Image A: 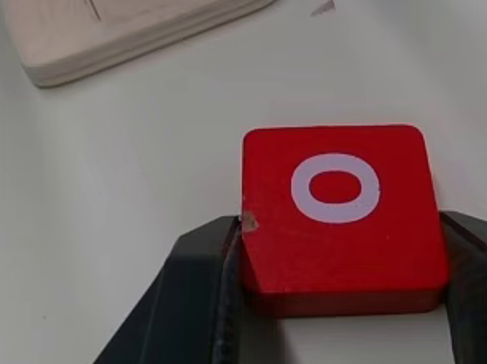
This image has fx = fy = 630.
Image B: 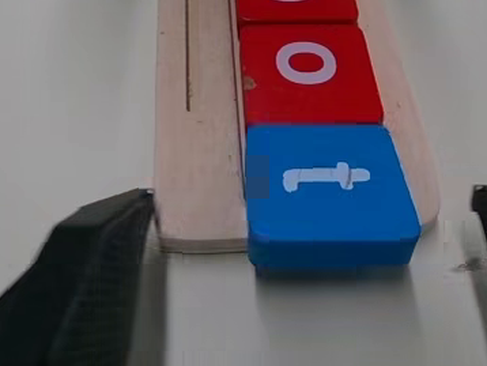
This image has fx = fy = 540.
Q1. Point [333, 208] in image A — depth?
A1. about 0.098 metres

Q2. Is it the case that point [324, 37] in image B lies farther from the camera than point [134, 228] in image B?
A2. yes

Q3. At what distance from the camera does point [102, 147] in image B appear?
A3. about 0.129 metres

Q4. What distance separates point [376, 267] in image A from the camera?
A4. about 0.091 metres

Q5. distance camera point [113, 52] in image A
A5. about 0.141 metres

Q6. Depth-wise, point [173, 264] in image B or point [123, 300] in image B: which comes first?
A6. point [123, 300] in image B

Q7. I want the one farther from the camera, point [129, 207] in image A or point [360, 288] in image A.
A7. point [129, 207] in image A

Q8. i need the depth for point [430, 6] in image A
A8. about 0.146 metres

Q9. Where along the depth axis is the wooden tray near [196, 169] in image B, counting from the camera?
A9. about 0.114 metres

